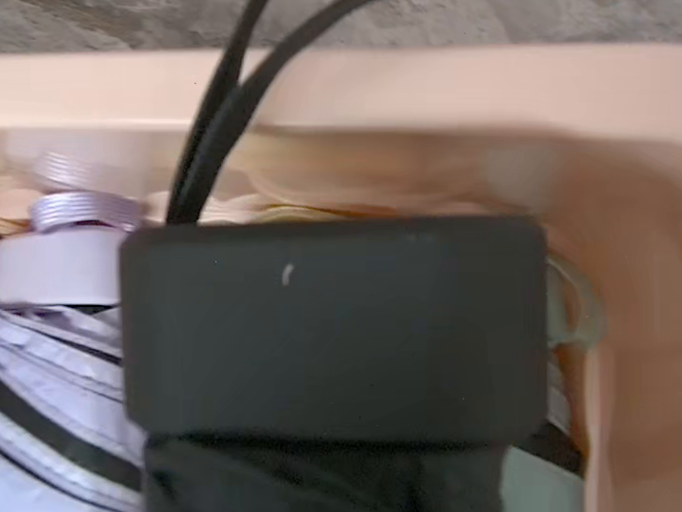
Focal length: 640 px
Using depth, how far is the spot at pixel column 28, row 315 from the spot at pixel column 44, row 284? Use millimetres. No need to be exact.
Approximately 10 mm
How far away from the viewer does the spot at pixel column 16, row 371 sit? Use millimetres. No need to be exact.
Approximately 174 mm
Is the spot at pixel column 64, row 297 or is the spot at pixel column 210, row 10 the farther one from the camera?
The spot at pixel column 210, row 10
Is it the case that the spot at pixel column 135, row 6 lies farther from the camera than the spot at pixel column 28, row 315? Answer yes or no.
Yes
What is the distance between the spot at pixel column 135, row 6 and the spot at pixel column 64, row 297, measured point to point? Use millimetres. No need to be exact.
Approximately 142 mm
Tell me the distance from the viewpoint to the spot at pixel column 66, row 240. Use millimetres. No need to be exact.
Approximately 172 mm
Between the spot at pixel column 16, row 371 and the spot at pixel column 66, row 240, how far is it? Use millimetres. No need to be exact.
Approximately 36 mm
